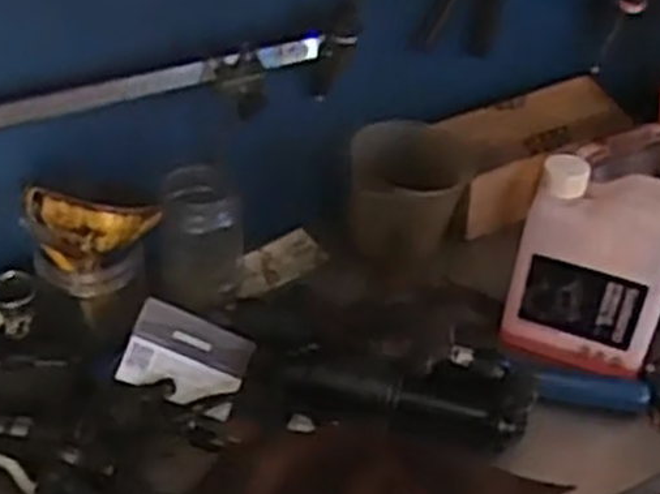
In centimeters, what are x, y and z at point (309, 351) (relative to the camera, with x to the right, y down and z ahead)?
(-1.7, 8.8, 84.6)

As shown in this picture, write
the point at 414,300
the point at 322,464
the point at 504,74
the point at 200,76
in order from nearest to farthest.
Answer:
the point at 322,464, the point at 200,76, the point at 414,300, the point at 504,74

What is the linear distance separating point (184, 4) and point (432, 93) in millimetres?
301

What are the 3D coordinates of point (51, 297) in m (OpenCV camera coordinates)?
(-0.236, 0.043, 0.844)

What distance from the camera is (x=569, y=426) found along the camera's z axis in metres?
0.848

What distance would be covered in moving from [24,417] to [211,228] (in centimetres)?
22.3

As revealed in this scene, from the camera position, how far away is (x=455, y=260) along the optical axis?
106.2 centimetres

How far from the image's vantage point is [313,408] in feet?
2.718

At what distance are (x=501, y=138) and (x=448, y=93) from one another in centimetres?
7.2

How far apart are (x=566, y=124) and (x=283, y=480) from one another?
58.2 centimetres

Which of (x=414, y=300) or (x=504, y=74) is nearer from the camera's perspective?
(x=414, y=300)

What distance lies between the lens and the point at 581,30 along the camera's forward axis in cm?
105.9

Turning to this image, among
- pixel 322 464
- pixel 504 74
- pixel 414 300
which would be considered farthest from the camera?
pixel 504 74

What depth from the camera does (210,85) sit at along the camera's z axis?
819 millimetres

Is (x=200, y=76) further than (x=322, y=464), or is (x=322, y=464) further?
(x=200, y=76)

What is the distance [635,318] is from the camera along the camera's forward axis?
848 mm

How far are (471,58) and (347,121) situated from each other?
0.476 feet

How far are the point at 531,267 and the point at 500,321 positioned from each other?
96mm

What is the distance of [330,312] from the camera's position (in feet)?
2.893

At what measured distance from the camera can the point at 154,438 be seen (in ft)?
2.610

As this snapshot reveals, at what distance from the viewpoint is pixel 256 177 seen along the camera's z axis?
3.051ft

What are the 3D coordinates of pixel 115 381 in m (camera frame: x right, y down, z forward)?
(-0.174, 0.109, 0.807)
